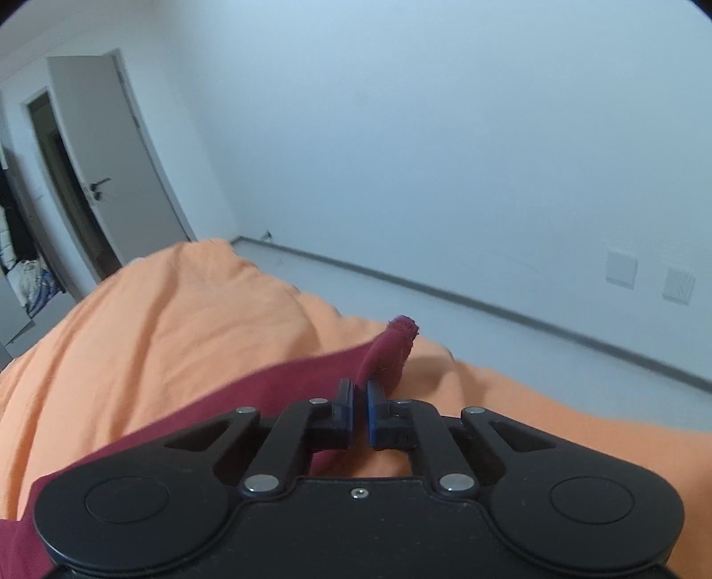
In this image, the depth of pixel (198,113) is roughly 191.8 cm.
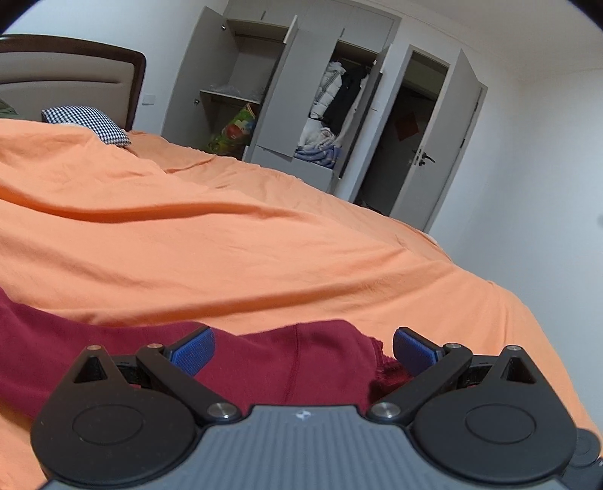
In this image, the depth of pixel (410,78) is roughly 258.7 cm.
